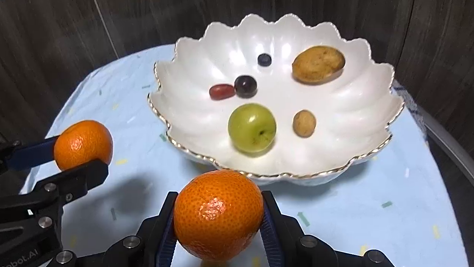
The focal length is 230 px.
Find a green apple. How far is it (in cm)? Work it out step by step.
Position in the image: (252, 123)
Opposite edges: (252, 103), (252, 154)
Apparent size = 154 - 103 = 51 px
Actual size ≈ 4.9 cm
Depth = focal length × actual size / apparent size = 230 × 4.9 / 51 = 22.1 cm
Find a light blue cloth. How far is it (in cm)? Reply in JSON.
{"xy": [390, 204], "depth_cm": 18.0}
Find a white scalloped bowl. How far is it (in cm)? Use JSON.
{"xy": [355, 108], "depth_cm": 25.1}
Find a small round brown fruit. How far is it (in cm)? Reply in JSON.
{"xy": [304, 122], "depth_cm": 23.4}
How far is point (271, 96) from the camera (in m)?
0.298
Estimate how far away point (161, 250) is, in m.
0.073
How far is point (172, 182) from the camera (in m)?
0.242
